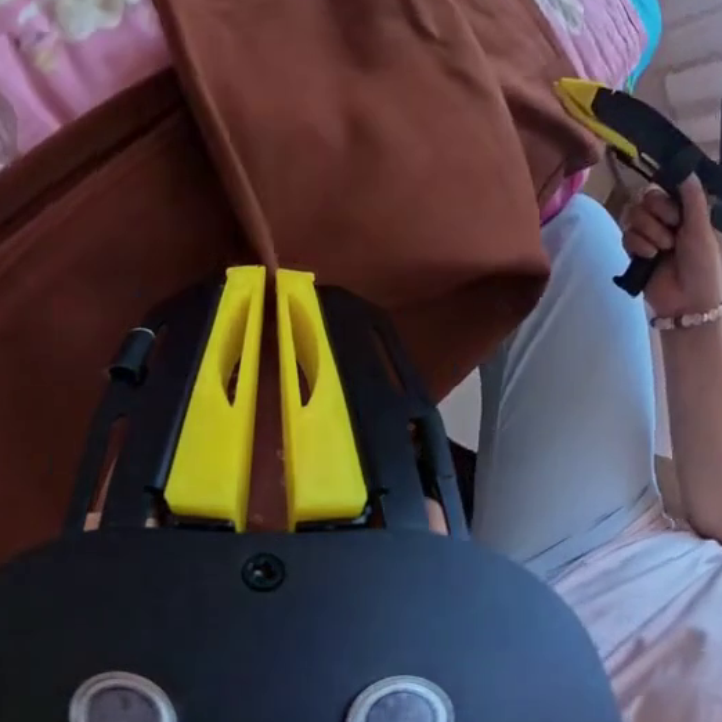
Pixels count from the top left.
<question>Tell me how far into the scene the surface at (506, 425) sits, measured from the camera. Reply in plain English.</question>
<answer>14.7 in, roughly.</answer>
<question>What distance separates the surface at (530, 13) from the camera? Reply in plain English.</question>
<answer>Approximately 10.3 in.</answer>
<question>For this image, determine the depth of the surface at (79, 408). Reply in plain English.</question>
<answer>6.3 in, roughly.</answer>
